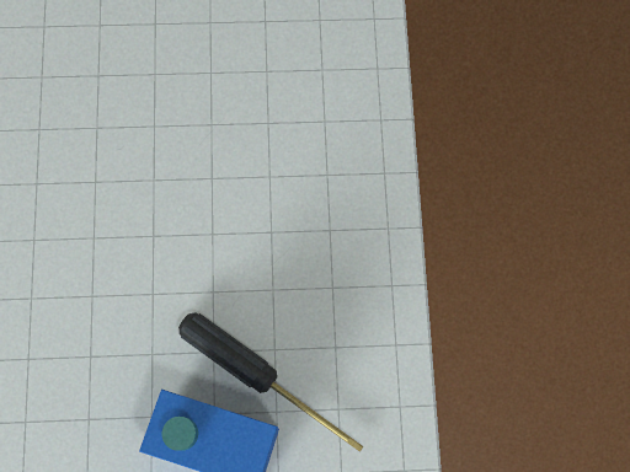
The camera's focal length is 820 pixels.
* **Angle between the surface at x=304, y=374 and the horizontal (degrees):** 0
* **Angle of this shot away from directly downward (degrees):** 15
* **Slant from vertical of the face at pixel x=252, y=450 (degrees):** 90
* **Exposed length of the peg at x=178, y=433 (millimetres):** 15
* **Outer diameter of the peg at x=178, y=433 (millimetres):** 18
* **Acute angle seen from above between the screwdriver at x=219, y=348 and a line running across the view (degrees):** 35
